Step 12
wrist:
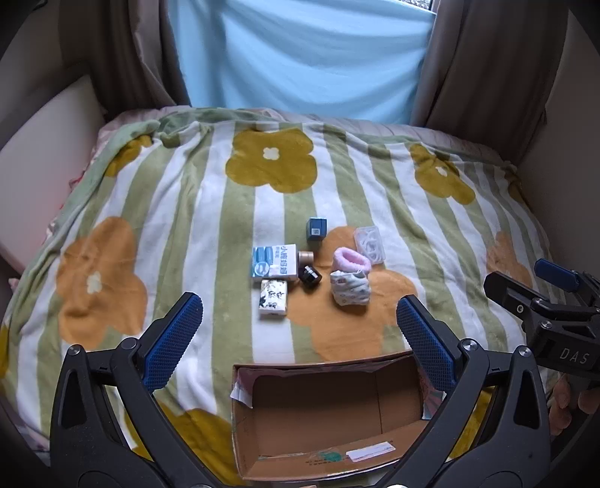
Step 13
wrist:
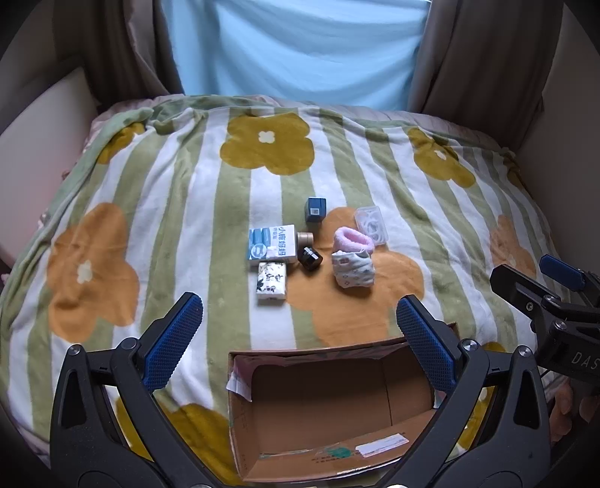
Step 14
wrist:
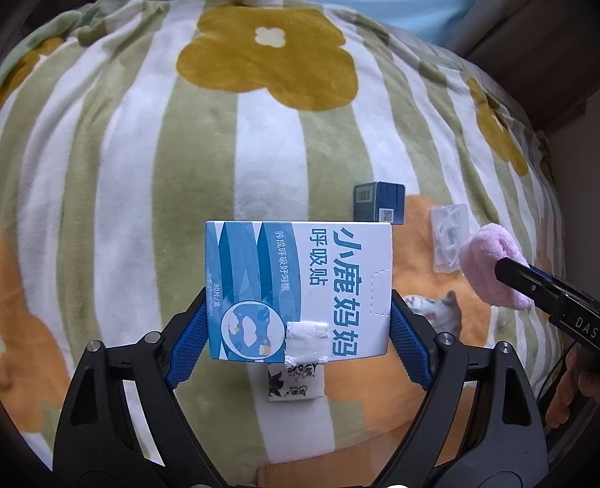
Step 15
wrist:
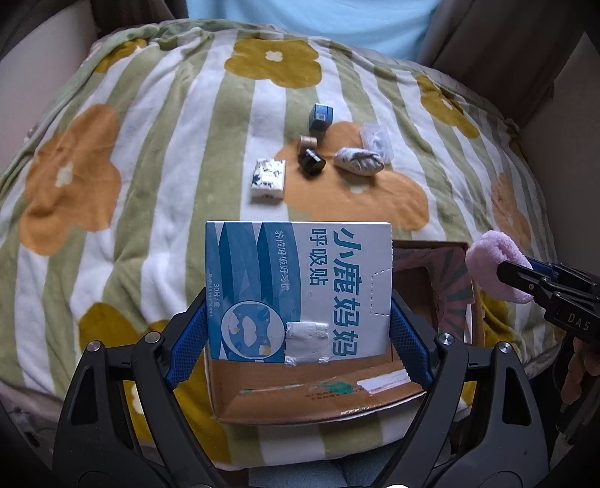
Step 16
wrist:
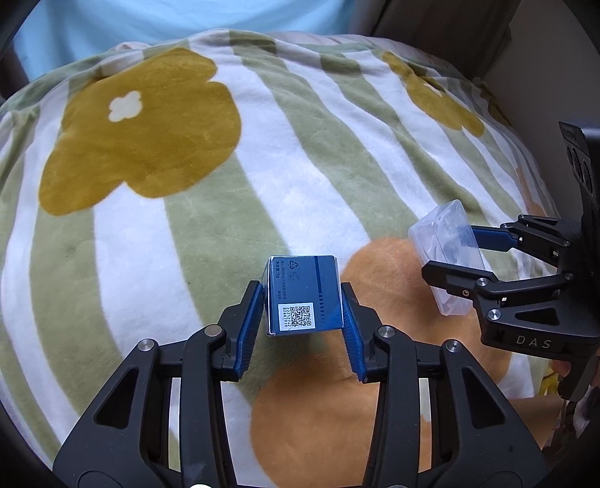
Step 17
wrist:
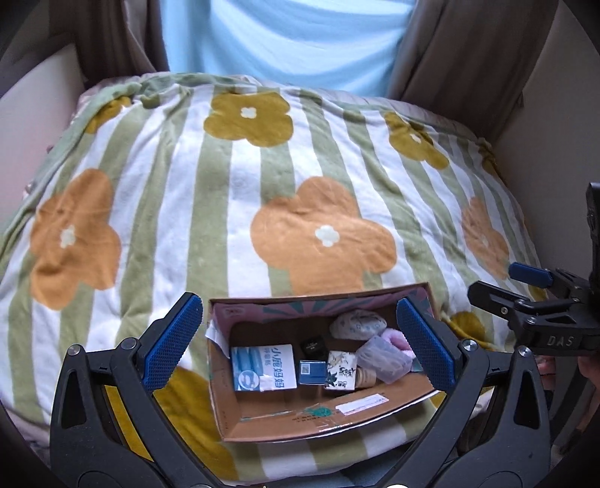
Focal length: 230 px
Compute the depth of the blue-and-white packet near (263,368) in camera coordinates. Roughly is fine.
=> 27 cm
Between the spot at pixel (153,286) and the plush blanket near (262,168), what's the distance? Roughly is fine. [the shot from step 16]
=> 13 cm
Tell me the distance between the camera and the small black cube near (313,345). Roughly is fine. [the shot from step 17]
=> 31 cm
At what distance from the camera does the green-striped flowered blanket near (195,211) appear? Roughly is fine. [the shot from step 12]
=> 47 cm
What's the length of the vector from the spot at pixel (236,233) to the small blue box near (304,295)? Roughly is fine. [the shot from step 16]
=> 8 cm
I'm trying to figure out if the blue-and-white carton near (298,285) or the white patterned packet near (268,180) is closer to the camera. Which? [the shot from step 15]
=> the blue-and-white carton
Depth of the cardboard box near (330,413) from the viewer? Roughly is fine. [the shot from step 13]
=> 27 cm
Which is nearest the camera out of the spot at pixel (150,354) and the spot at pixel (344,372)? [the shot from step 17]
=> the spot at pixel (150,354)
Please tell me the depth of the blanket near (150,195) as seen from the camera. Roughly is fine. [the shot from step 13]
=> 41 cm
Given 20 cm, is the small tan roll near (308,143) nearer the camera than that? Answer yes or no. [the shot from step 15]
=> no
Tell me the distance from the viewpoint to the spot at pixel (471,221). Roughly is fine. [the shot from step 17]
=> 56 cm
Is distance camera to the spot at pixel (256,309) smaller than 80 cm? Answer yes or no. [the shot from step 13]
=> yes
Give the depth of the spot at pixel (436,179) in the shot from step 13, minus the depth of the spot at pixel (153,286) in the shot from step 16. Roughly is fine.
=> 45 cm
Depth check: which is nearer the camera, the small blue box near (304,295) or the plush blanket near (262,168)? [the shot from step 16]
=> the small blue box
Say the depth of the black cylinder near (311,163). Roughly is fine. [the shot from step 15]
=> 36 cm
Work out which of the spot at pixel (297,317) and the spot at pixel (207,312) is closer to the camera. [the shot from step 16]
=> the spot at pixel (297,317)
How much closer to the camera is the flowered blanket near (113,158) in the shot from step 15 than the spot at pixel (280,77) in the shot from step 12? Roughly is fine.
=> 55 cm
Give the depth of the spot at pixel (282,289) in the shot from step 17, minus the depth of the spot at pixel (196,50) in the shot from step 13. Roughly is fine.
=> -33 cm
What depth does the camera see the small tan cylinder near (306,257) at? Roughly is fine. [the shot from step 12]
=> 45 cm
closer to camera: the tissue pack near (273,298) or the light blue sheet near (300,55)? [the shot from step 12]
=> the tissue pack
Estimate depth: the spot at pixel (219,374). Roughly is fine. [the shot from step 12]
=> 31 cm
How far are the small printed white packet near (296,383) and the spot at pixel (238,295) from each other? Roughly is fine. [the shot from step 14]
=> 12 cm
